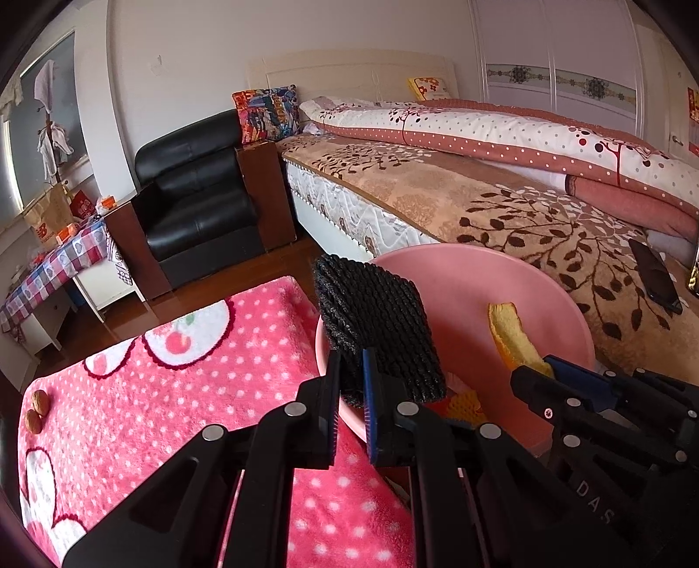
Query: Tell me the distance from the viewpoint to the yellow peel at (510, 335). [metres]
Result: 0.136 metres.
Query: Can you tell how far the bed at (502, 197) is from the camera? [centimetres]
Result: 38.1 centimetres.
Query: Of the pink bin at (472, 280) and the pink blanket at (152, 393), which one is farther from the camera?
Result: The pink bin.
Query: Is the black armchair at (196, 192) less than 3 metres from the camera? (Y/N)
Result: Y.
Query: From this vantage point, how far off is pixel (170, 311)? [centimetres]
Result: 109.7 centimetres.
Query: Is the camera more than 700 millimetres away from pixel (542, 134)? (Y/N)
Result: N.
